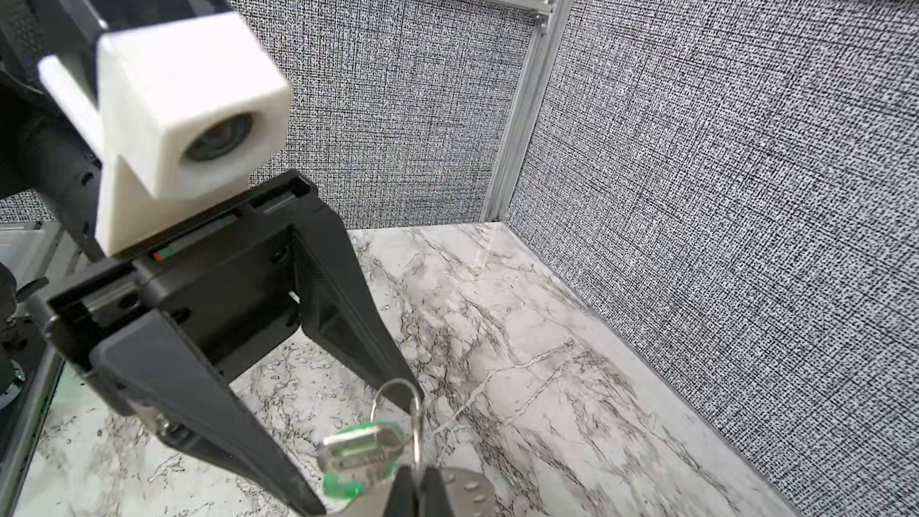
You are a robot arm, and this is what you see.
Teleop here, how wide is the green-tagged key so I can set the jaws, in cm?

I'd say 1.8cm.

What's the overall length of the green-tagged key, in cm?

I'd guess 2.7cm.

